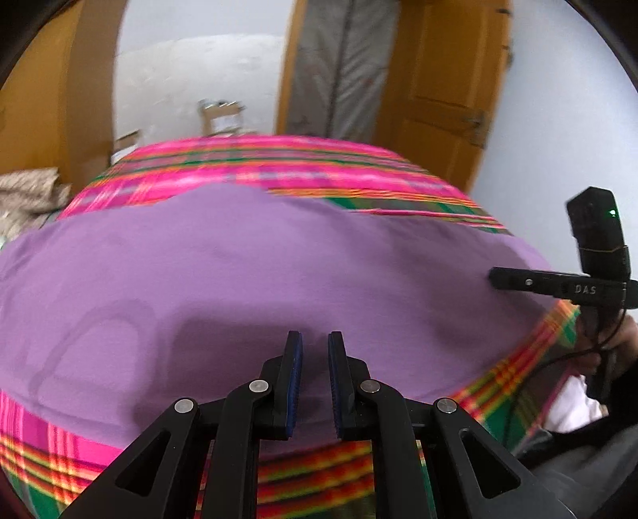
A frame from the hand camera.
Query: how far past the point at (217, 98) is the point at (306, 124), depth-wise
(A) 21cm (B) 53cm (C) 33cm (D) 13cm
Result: B
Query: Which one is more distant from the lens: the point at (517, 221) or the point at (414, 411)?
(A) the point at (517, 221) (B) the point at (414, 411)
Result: A
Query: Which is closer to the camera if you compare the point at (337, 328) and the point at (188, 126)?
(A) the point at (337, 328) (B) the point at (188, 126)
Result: A
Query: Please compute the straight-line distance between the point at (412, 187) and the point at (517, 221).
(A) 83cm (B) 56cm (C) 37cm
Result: A
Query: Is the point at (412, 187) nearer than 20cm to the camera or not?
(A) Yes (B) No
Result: B
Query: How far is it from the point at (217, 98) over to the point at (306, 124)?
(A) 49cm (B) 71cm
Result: B
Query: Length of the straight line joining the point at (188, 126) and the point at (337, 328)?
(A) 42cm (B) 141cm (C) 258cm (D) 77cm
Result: B
